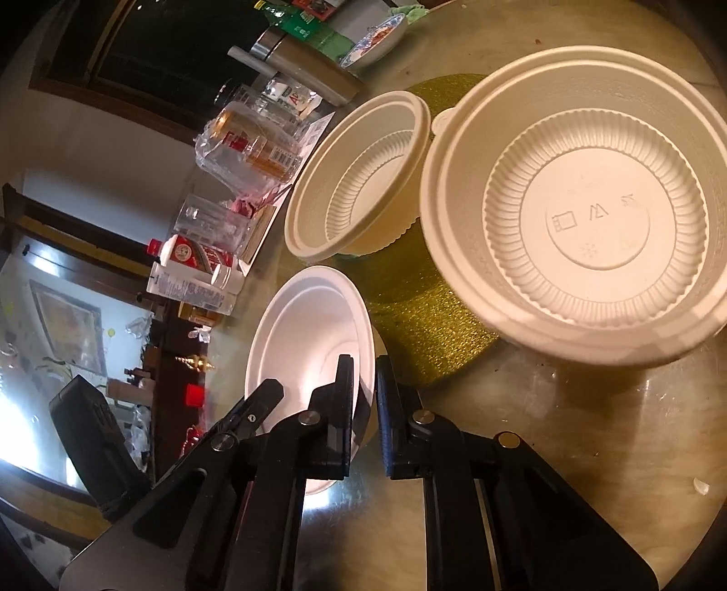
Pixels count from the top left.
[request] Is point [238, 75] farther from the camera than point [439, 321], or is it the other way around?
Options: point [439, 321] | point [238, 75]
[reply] point [238, 75]
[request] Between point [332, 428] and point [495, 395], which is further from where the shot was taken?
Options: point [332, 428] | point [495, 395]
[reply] point [495, 395]
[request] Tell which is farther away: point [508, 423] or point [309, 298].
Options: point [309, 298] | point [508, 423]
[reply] point [309, 298]
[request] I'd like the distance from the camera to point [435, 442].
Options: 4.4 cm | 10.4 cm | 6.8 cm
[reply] 6.8 cm
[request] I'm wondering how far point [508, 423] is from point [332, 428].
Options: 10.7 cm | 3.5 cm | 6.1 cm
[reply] 10.7 cm
